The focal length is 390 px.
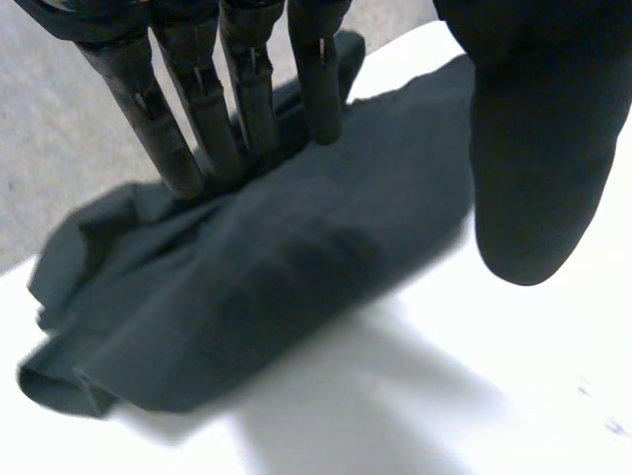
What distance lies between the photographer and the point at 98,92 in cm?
59.6

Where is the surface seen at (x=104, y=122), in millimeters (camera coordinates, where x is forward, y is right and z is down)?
(610, -330, -179)

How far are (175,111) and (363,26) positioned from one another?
1.448 ft

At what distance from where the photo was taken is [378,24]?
84.3 centimetres

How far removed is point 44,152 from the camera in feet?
1.894

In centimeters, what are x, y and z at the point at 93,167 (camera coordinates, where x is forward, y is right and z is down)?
(61.6, -35.1, -11.0)

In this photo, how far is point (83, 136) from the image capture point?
0.599 metres

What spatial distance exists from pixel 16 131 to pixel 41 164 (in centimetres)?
5.2

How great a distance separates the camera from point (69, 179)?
1.976 ft

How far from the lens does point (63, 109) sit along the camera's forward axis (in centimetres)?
57.7

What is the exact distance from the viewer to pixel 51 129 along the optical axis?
1.888 feet

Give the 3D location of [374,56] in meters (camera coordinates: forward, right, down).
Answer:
(0.807, 0.121, -0.373)

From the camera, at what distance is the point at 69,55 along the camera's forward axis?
1.856 feet

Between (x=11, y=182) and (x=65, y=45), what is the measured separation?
0.212 m

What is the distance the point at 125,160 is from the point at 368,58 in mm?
524

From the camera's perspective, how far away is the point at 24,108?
0.552 m

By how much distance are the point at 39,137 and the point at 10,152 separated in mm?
42

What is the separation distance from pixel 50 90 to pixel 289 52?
40.4cm
